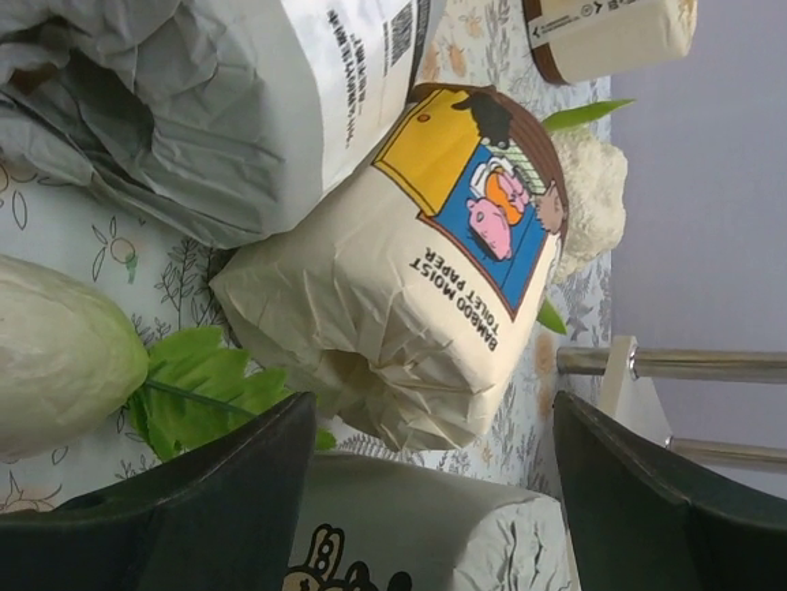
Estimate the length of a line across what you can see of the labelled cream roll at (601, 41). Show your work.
Actual span: about 12.2 cm
Edges: (531, 41), (690, 41)
Span in pixels = 690 - 531 = 159 px
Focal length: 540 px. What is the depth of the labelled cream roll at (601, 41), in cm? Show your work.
Depth = focal length * actual span / span in pixels = 540 * 12.2 / 159 = 41.4 cm
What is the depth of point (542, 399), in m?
0.455
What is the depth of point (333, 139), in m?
0.147
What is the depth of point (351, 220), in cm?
16.2
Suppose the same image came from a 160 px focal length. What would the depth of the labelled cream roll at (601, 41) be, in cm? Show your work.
Depth = focal length * actual span / span in pixels = 160 * 12.2 / 159 = 12.3 cm
